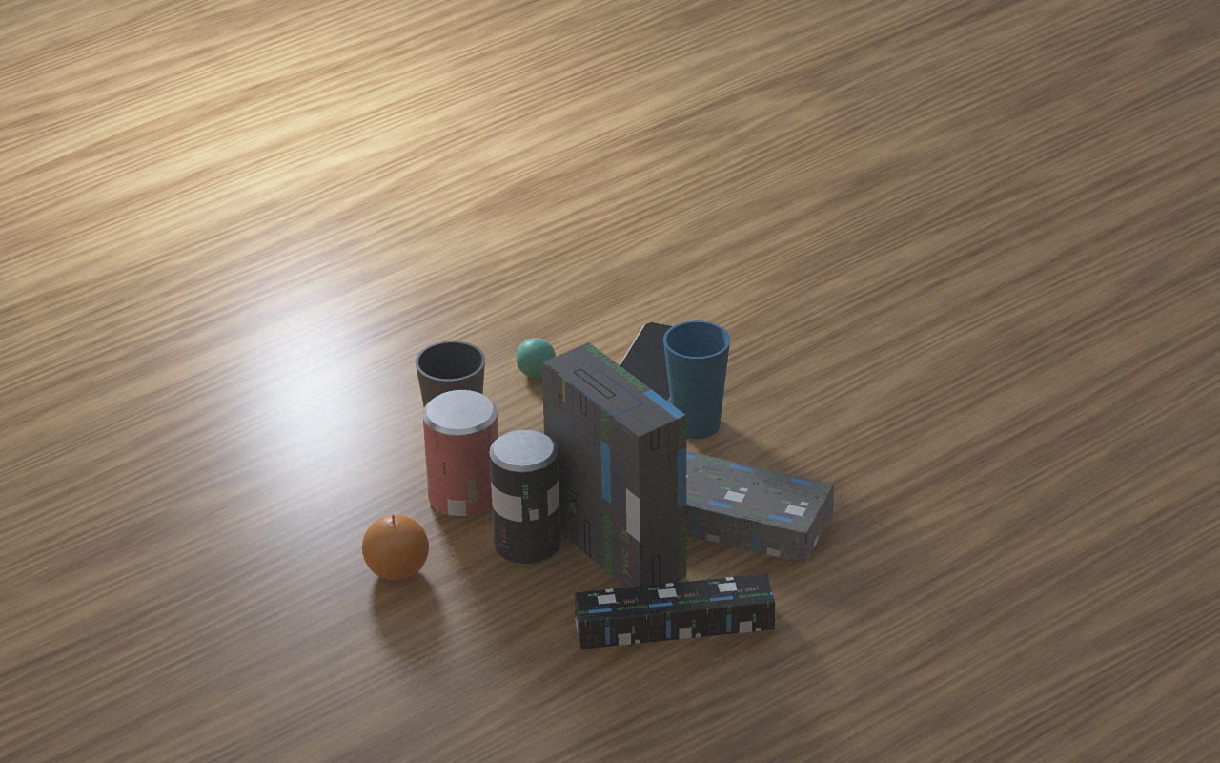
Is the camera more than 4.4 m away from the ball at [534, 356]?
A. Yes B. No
B
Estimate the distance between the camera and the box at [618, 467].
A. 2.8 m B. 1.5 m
A
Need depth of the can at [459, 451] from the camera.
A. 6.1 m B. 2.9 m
B
